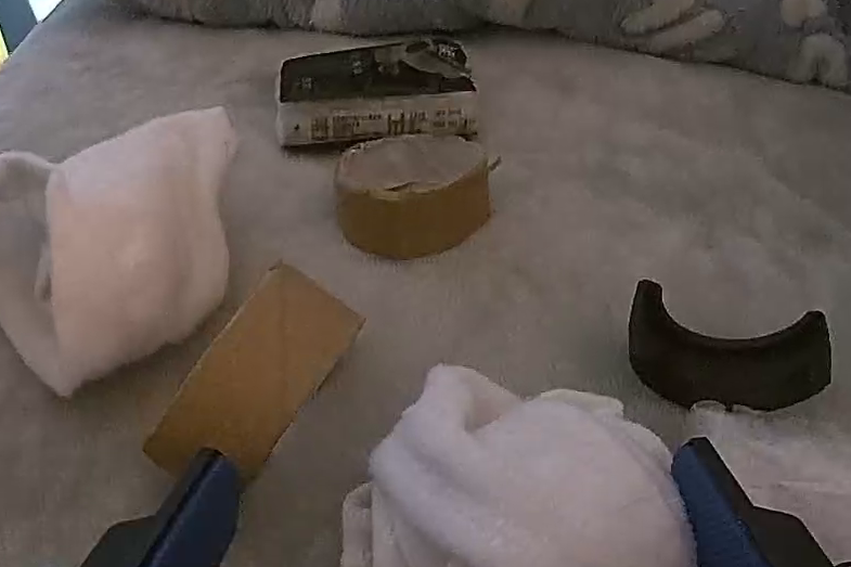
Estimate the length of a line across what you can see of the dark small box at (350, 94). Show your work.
Physical size ≈ 7.0 cm
Edges: (276, 101), (475, 85)
Apparent size = √((475 − 276)² + (101 − 85)²) = 200 px
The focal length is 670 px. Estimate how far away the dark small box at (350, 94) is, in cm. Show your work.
Depth = focal length × physical size ÷ apparent size = 670 × 7.0 ÷ 200 = 23.4 cm
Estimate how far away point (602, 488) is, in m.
0.097
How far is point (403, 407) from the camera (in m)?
0.153
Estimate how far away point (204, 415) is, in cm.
12.4
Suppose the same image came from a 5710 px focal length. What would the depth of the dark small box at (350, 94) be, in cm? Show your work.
Depth = focal length × physical size ÷ apparent size = 5710 × 7.0 ÷ 200 = 199.8 cm
